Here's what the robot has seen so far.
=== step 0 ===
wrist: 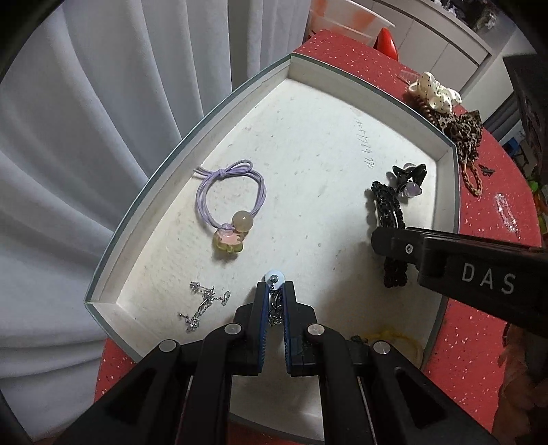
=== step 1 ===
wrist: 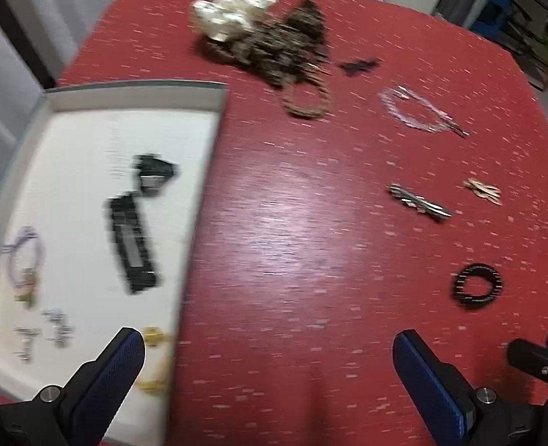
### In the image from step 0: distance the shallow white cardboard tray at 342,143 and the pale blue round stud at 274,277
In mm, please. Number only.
128

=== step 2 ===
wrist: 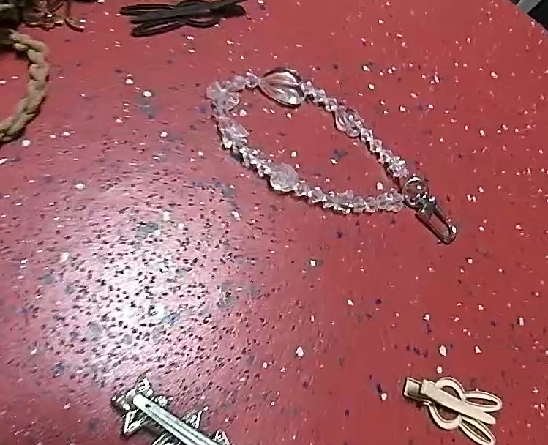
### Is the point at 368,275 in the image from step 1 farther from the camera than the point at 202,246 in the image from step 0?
Yep

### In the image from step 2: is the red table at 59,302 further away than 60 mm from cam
Yep

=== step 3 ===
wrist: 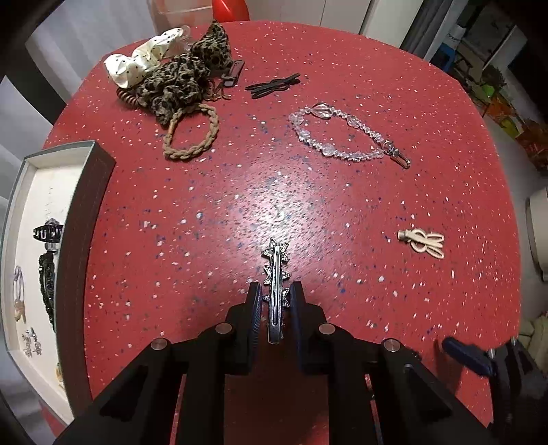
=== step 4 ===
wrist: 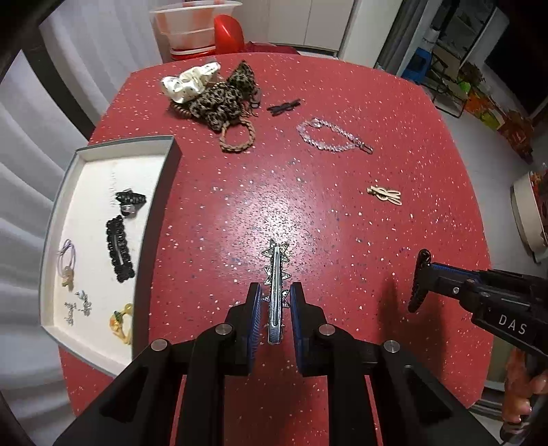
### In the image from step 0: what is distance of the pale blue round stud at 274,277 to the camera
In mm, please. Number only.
126

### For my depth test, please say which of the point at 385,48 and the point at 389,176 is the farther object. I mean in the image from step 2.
point at 385,48

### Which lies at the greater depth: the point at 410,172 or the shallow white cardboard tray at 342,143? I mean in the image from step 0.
shallow white cardboard tray at 342,143

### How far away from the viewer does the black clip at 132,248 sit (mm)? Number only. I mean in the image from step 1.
209

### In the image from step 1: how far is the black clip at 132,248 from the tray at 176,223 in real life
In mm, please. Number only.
40

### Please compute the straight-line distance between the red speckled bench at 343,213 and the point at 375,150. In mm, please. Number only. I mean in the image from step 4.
127

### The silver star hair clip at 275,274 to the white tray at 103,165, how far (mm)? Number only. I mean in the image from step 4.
317

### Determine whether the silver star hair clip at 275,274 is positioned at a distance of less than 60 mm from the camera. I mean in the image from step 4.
Nope

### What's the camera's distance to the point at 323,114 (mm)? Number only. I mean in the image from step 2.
186

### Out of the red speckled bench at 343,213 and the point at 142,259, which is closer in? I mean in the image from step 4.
point at 142,259

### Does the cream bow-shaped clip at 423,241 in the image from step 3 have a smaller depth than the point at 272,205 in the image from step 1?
Yep

